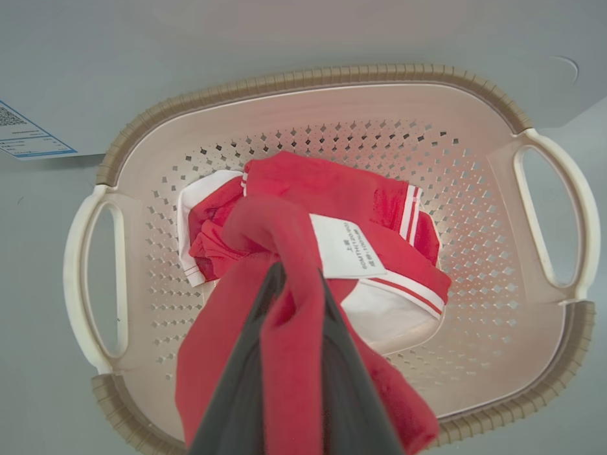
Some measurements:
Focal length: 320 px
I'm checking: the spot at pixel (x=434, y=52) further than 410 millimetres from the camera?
Nope

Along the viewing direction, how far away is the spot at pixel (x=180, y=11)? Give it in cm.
Approx. 17.6 centimetres

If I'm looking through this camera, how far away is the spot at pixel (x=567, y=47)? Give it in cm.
Approx. 22.5 centimetres

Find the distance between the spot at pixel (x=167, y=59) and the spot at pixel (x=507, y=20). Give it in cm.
Approx. 21.9 centimetres

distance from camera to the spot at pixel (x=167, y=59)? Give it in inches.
Approx. 8.0 inches

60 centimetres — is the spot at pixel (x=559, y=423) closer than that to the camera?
Yep

